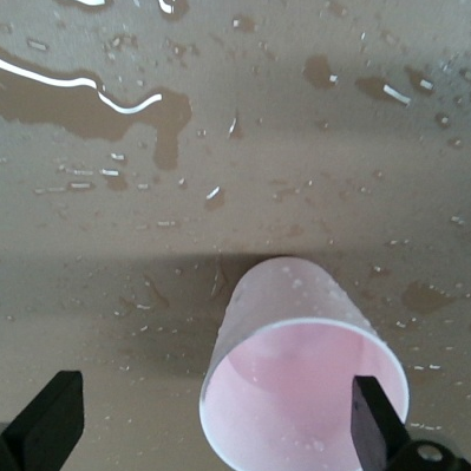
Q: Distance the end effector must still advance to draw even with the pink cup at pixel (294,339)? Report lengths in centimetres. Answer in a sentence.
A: In the gripper's forward direction, the gap from the tips to the pink cup at pixel (294,339) measures 8 centimetres.
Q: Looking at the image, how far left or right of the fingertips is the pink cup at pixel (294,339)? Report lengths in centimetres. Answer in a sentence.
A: Measured left/right from the fingertips, the pink cup at pixel (294,339) sits 4 centimetres to the right.
